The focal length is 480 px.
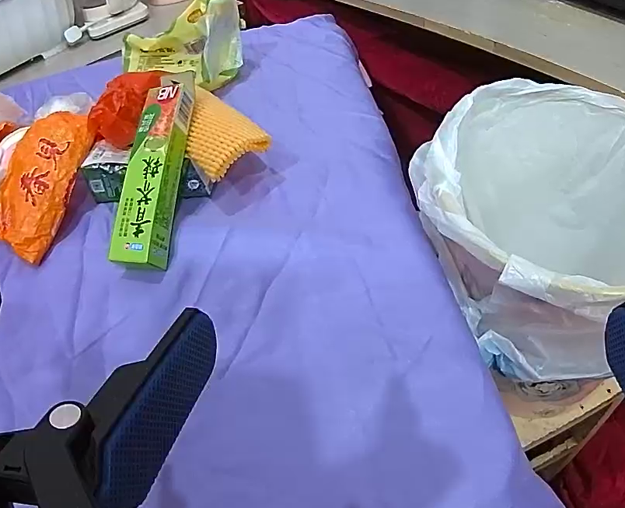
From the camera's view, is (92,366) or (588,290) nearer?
(588,290)

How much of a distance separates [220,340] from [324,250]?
0.335ft

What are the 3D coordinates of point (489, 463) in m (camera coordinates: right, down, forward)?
(0.091, 0.120, 0.239)

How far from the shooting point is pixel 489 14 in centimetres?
54.2

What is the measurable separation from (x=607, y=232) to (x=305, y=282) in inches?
13.38

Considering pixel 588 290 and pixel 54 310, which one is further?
pixel 54 310

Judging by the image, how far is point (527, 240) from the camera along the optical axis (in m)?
0.51

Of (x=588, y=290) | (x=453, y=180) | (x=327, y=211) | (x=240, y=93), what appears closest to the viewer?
(x=588, y=290)

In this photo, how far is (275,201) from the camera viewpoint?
0.40 metres

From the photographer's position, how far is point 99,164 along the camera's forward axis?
400mm

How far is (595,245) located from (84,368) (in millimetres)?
506

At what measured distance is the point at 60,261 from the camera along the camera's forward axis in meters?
0.38

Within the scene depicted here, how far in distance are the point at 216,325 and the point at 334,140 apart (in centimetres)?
21.8

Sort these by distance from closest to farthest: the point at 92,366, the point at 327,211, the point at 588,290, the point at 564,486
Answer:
the point at 588,290 → the point at 92,366 → the point at 327,211 → the point at 564,486

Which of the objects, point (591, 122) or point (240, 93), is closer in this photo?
point (591, 122)

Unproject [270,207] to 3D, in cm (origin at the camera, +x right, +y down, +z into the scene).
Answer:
(-3.5, -3.7, 39.5)

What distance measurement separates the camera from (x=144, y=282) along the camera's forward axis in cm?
35.4

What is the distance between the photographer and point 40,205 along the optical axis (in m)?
0.37

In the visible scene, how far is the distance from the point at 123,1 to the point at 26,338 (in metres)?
0.79

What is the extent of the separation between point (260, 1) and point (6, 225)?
74.8 centimetres

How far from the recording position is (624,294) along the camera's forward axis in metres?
0.25

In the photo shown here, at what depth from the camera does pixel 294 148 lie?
446 millimetres

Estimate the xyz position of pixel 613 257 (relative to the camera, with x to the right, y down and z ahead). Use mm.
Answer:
(320, 13, 447)
